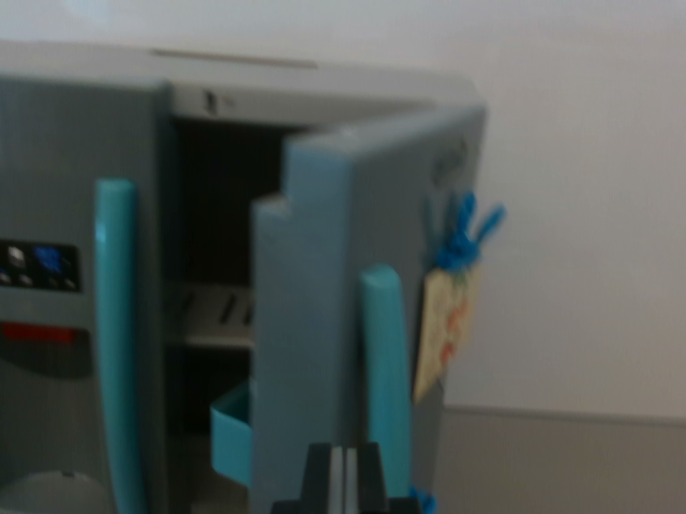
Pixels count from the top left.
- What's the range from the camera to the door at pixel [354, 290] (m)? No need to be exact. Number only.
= 0.25
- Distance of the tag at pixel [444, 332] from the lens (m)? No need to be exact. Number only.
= 0.37
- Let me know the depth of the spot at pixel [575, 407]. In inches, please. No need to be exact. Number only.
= 26
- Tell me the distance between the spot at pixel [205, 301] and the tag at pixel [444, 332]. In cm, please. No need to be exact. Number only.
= 20
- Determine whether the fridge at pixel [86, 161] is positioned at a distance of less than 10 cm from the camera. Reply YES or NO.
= NO.
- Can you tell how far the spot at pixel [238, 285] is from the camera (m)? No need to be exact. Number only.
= 0.54
